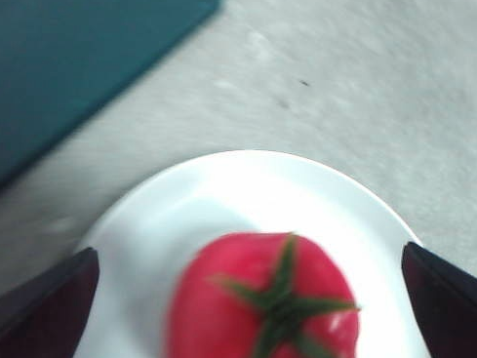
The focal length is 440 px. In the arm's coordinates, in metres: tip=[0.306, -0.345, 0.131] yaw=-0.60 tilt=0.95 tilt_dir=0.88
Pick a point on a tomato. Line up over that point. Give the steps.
Tomato: at (265, 316)
Spot straight below the gripper: (241, 296)
Error right in the image ≈ 0.008 m
Error up in the image ≈ -0.007 m
Image right, in the arm's axes = (cos(yaw), sin(yaw)) = (cos(-0.60), sin(-0.60)) = (0.825, -0.565)
Image up, in the arm's axes = (-sin(yaw), cos(yaw)) = (0.565, 0.825)
Move = error right × image right + error up × image up = 0.008 × (0.825, -0.565) + (-0.007) × (0.565, 0.825) = (0.003, -0.010) m
Goal = tip + move = (0.306, -0.345) + (0.003, -0.010) = (0.309, -0.355) m
Length of the move = √(0.003² + (-0.010)²) = 0.010 m
Lined up before moving (within 0.02 m)? 0.010 < 0.02, so yes
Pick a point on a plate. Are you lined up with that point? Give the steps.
Plate: at (157, 218)
Spot straight below the gripper: (241, 296)
Error right in the image ≈ -0.039 m
Error up in the image ≈ 0.053 m
Image right, in the arm's axes = (cos(yaw), sin(yaw)) = (cos(-0.60), sin(-0.60)) = (0.825, -0.565)
Image up, in the arm's axes = (-sin(yaw), cos(yaw)) = (0.565, 0.825)
Move = error right × image right + error up × image up = -0.039 × (0.825, -0.565) + 0.053 × (0.565, 0.825) = (-0.002, 0.066) m
Goal = tip + move = (0.306, -0.345) + (-0.002, 0.066) = (0.304, -0.279) m
Length of the move = √((-0.002)² + 0.066²) = 0.066 m
Lined up (within 0.02 m)? 0.066 ≥ 0.02, so no
